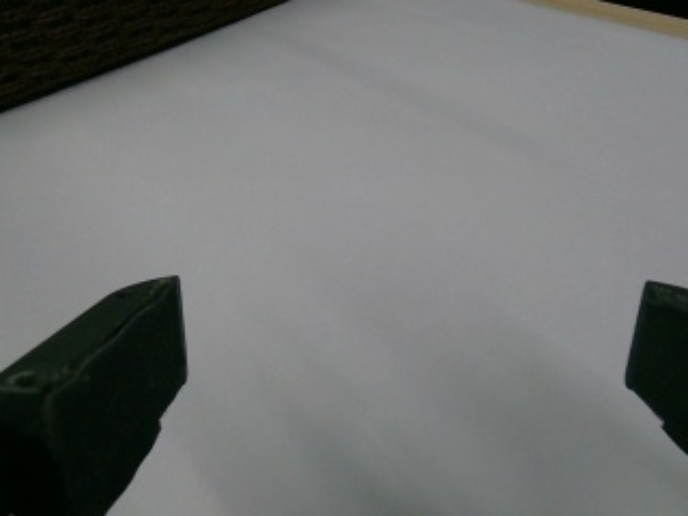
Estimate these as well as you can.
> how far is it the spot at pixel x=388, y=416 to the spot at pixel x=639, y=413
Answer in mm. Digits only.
89
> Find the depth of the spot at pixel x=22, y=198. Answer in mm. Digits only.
281
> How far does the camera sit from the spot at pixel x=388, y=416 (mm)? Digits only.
171
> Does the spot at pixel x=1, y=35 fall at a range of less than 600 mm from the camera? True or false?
True.
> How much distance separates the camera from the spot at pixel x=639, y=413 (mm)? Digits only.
161
